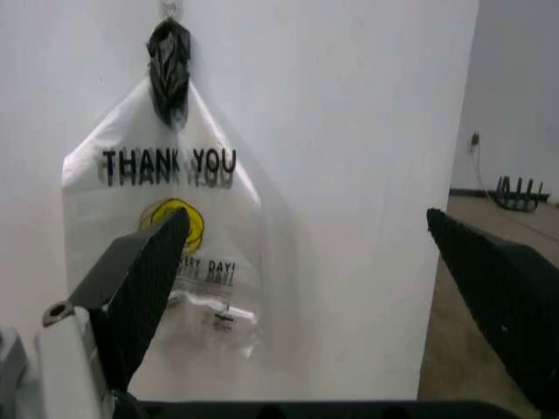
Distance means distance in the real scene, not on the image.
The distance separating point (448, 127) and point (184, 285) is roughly 52.6 cm.
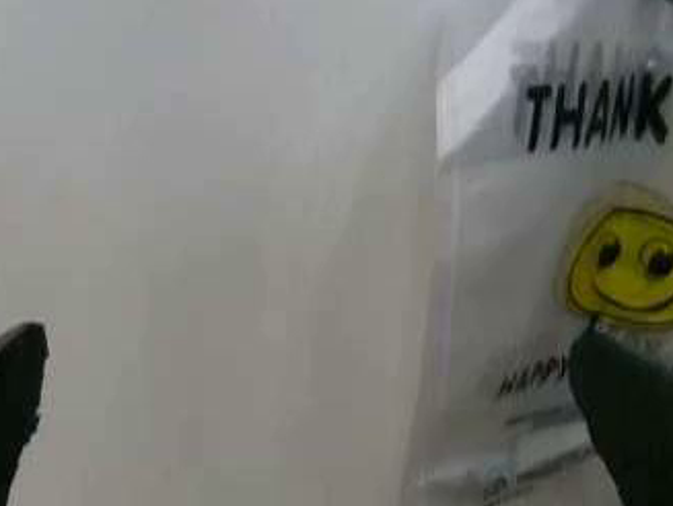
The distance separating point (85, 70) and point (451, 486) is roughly 33.3 cm.
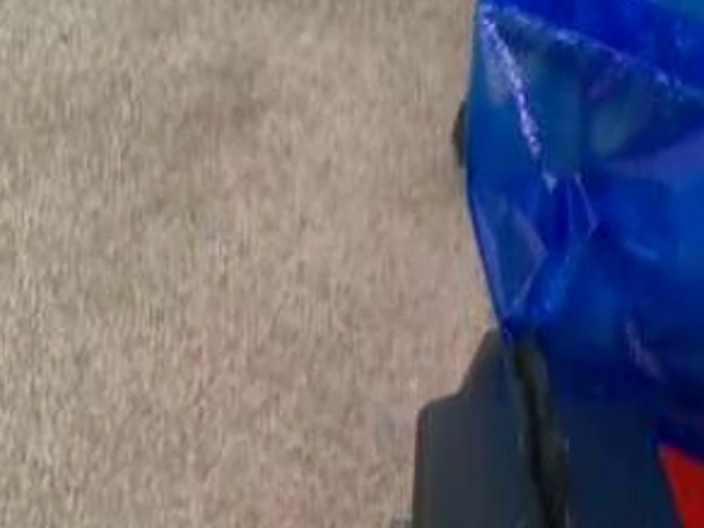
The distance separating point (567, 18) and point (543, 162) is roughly 1.8 cm.
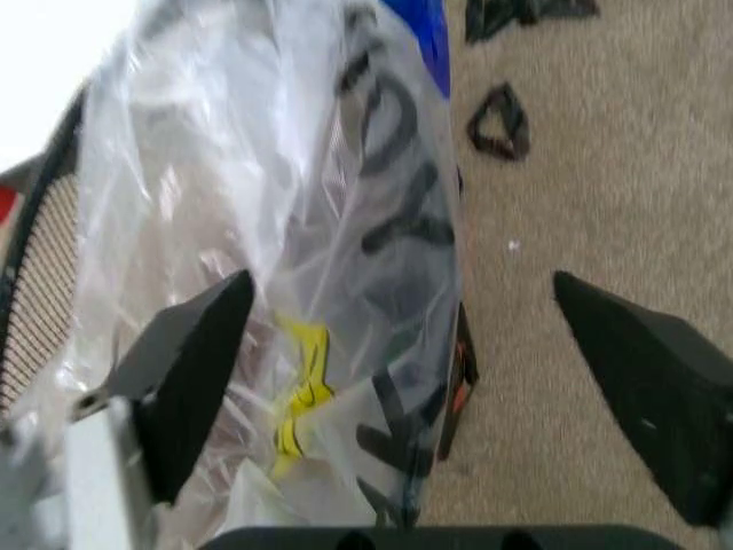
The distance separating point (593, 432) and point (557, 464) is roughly 3.6 cm.
